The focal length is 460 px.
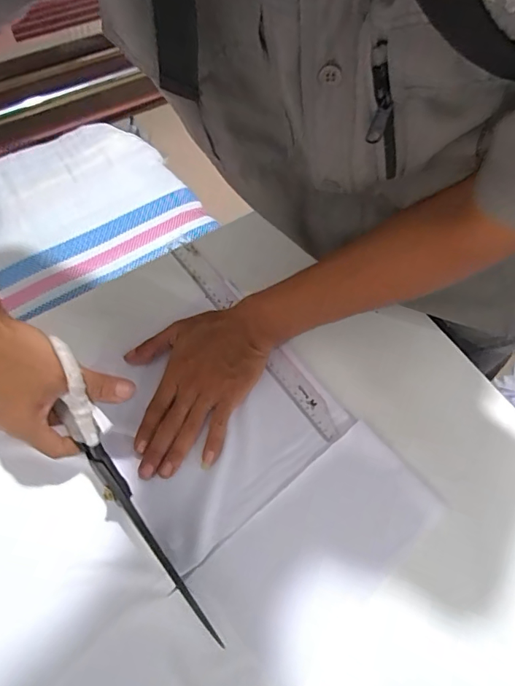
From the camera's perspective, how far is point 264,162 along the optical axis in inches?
14.58

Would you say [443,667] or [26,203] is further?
[26,203]

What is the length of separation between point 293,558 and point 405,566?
4.10 inches

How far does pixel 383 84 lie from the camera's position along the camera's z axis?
0.252 metres

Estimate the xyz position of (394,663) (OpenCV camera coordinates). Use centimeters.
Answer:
(11.7, 27.4, 39.0)

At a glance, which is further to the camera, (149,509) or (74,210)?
(74,210)

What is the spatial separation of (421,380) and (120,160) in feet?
1.767

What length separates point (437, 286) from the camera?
1.245 feet

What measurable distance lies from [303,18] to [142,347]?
33.4cm

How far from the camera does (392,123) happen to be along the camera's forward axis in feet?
0.917

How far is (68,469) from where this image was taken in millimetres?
436

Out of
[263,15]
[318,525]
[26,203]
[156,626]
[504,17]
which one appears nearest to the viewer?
[504,17]

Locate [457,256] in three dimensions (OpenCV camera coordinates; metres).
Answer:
(0.161, -0.069, 0.367)

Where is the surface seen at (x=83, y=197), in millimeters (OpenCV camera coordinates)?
(-249, -209, 655)

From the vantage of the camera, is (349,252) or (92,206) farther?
(92,206)

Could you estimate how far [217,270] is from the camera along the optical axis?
54.2 centimetres

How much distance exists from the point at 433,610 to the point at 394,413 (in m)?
0.204

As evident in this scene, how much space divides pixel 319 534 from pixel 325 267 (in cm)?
25.2

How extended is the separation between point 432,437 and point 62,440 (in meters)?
0.382

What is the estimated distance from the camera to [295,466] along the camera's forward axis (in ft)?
1.483

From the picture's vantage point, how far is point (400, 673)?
38.7 centimetres

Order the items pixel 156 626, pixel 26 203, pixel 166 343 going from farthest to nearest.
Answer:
pixel 26 203 → pixel 166 343 → pixel 156 626

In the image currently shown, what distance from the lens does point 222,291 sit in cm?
53.6
